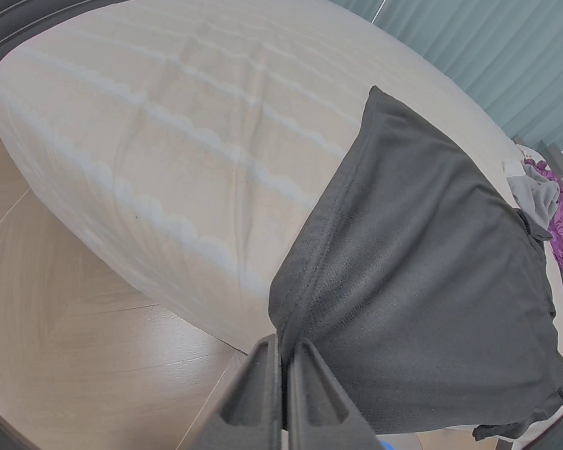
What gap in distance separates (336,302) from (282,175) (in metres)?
0.109

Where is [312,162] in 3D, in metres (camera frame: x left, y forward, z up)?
(-0.028, 0.200, 0.058)

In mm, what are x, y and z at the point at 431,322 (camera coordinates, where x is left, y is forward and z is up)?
(-127, 156, -83)

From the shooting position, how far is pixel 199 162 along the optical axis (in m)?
0.165

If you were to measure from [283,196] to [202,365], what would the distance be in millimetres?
475

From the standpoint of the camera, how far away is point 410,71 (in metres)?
0.533

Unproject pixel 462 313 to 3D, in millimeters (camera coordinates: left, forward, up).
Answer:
(-177, 167, -86)

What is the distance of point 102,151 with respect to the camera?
14.5 centimetres

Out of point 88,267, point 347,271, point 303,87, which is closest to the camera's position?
point 347,271

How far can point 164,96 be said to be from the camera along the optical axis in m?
0.183

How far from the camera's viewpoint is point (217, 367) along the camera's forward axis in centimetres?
44.8

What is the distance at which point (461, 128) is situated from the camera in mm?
441

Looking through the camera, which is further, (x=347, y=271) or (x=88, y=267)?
(x=88, y=267)

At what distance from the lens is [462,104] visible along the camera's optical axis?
64.5 cm

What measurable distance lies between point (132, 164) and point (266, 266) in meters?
0.130

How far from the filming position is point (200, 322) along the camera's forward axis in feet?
0.900

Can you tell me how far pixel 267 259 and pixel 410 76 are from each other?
2.231ft

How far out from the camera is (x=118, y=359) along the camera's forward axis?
1.253ft

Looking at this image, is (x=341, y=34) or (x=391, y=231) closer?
(x=391, y=231)

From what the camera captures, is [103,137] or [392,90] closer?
[103,137]

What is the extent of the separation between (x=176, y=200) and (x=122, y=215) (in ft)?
0.164

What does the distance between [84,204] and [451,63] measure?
189.1cm

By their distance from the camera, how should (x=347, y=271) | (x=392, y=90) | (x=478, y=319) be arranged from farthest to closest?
(x=392, y=90)
(x=478, y=319)
(x=347, y=271)
